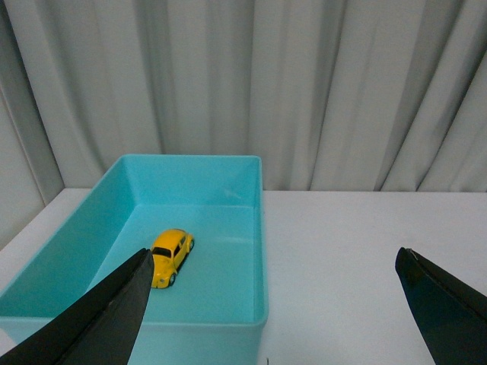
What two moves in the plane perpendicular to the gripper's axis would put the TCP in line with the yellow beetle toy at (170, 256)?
Left by 10.5 centimetres, down by 21.0 centimetres

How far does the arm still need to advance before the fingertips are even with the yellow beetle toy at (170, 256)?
22.3 centimetres

